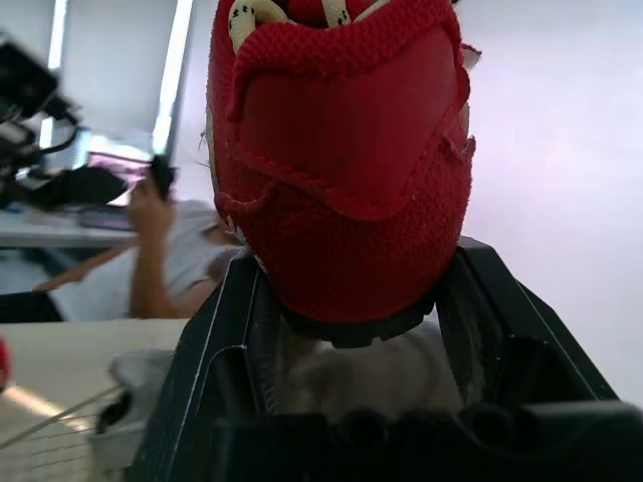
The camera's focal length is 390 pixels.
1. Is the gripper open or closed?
The gripper is closed around the red shoe, with its jaws held apart by it.
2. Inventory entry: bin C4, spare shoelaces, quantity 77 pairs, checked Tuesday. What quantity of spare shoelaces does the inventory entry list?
The entry lists 77 pairs of spare shoelaces.
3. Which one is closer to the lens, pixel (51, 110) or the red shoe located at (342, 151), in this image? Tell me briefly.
The red shoe located at (342, 151).
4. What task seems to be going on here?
Picking up or moving a shoe
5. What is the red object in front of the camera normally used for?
Wearing on a foot
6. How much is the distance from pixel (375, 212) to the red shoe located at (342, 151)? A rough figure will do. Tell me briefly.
Best guess: 11 millimeters.
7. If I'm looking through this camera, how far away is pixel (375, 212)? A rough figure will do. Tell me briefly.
62 millimeters from the camera.
